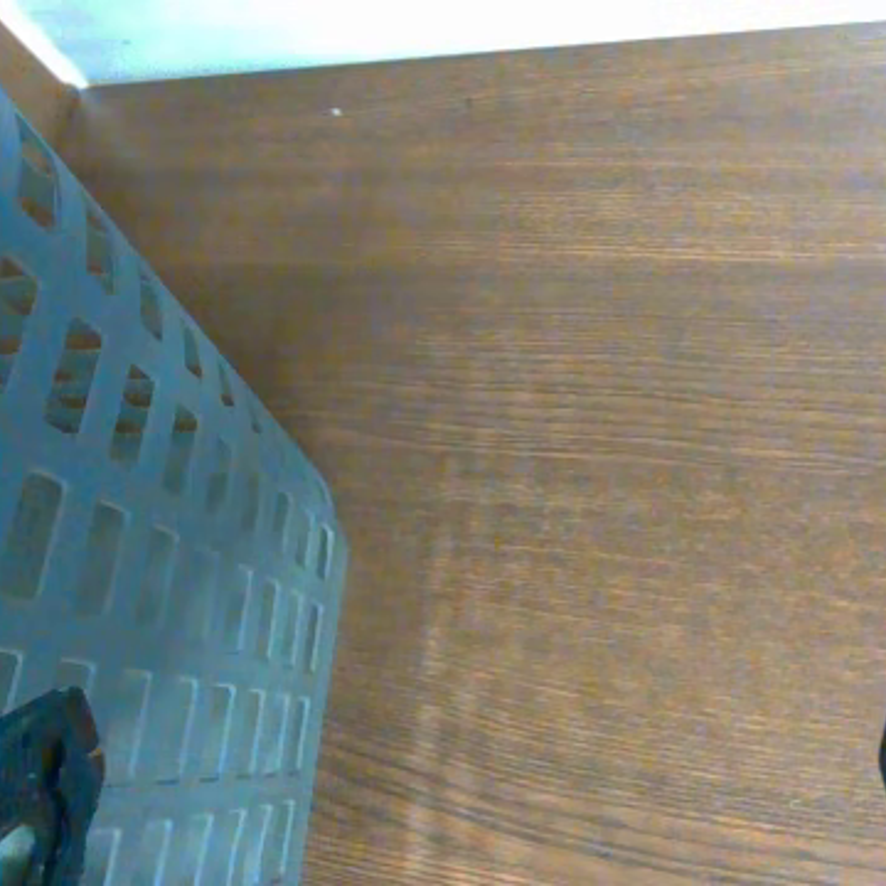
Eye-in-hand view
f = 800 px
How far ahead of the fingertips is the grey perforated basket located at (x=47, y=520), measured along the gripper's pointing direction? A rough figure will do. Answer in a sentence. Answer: For the fingertips to be even with the grey perforated basket located at (x=47, y=520), the arm must advance 7 cm.
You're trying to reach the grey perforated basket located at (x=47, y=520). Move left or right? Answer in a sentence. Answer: For alignment with the grey perforated basket located at (x=47, y=520), the direction of travel is left.
